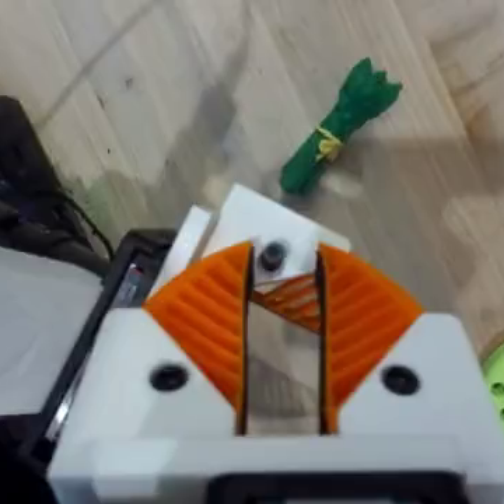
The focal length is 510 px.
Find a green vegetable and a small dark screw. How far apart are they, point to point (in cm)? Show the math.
Green vegetable: at (338, 115), depth: about 33.9 cm
Small dark screw: at (272, 255), depth: about 20.1 cm
Difference across the image: about 10.0 cm
Depth difference = 33.9 - 20.1 = 13.8 cm
Straight-line distance = sqrt(difference across the image^2 + depth difference^2) = sqrt(10.0^2 + 13.8^2) = 17.0 cm
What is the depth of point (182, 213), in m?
0.391
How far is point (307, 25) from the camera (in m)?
0.353
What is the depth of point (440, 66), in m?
0.339
